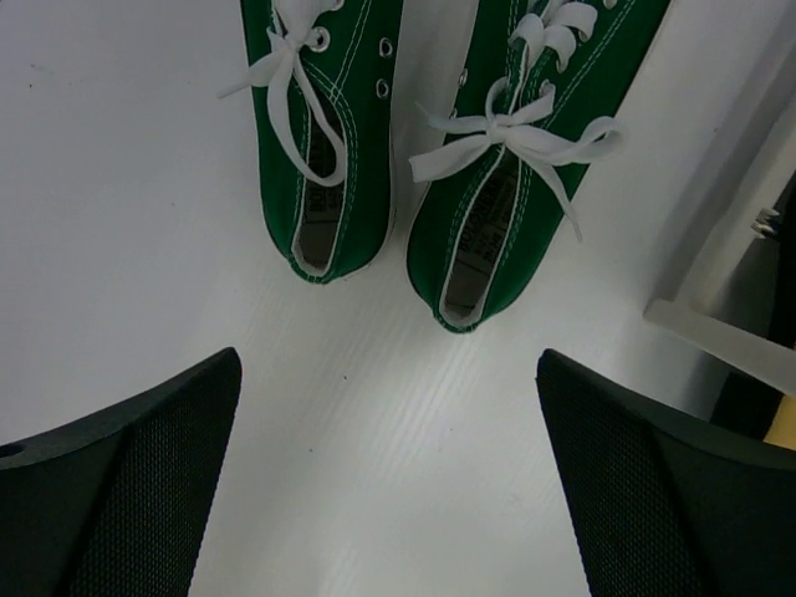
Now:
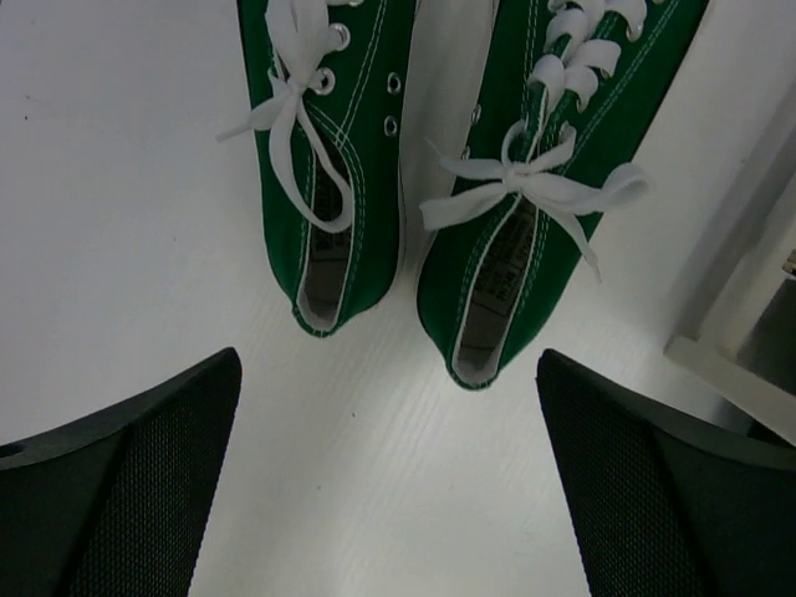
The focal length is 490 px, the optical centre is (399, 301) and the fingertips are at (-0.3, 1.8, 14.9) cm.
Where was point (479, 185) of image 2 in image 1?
[465, 137]
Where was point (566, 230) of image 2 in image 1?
[548, 184]
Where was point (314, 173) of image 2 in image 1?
[309, 131]
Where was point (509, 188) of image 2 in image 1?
[492, 139]
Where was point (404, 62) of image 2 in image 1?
[396, 29]
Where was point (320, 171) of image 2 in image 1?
[315, 127]
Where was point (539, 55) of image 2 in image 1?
[521, 17]
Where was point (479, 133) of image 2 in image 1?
[466, 95]
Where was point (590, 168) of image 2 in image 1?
[569, 128]
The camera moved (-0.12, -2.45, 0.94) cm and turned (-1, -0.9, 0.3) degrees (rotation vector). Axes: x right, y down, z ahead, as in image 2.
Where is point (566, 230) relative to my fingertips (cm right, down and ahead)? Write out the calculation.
Match in image 1: (548, 184)
Lens distortion: small
Without the rotation = (548, 184) rotated by (1, 0.9, -0.3) degrees = (556, 174)
Disparity in y = 174 − 230 = -56 px
Pixels from centre = 174 − 301 = -127 px
Depth = (focal length × move down − pixels from centre × move ahead) / disparity = (490 × (-2.45) − (-127) × 0.94) / (-56) = (-1200.5 − (-119.38)) / (-56) = -1081.12 / (-56) = 19.3 cm
Right of the camera = (x − centre x) × depth / focal length = (566 − 399) × 19.3 / 490 = 6.6 cm
Down from the camera = (y − centre y) × depth / focal length = (230 − 301) × 19.3 / 490 = -2.8 cm
From the fingertips = (right, down, depth) − fingertips = (6.6, -2.8, 19.3) − (-0.3, 1.8, 14.9) = (6.9, -4.6, 4.4) cm
If I closed now, would that point be between the fingertips? no
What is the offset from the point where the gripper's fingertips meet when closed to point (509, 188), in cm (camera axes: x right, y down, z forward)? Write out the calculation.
Match in image 1: (492, 139)
Lens distortion: small
Without the rotation = (492, 139) rotated by (1, 0.9, -0.3) degrees = (500, 128)
Disparity in y = 128 − 188 = -60 px
Pixels from centre = 128 − 301 = -173 px
Depth = (focal length × move down − pixels from centre × move ahead) / disparity = (490 × (-2.45) − (-173) × 0.94) / (-60) = (-1200.5 − (-162.62)) / (-60) = -1037.88 / (-60) = 17.3 cm
Right of the camera = (x − centre x) × depth / focal length = (509 − 399) × 17.3 / 490 = 3.9 cm
Down from the camera = (y − centre y) × depth / focal length = (188 − 301) × 17.3 / 490 = -4.0 cm
From the fingertips = (right, down, depth) − fingertips = (3.9, -4.0, 17.3) − (-0.3, 1.8, 14.9) = (4.2, -5.8, 2.4) cm
If I closed now, would that point be between the fingertips? no
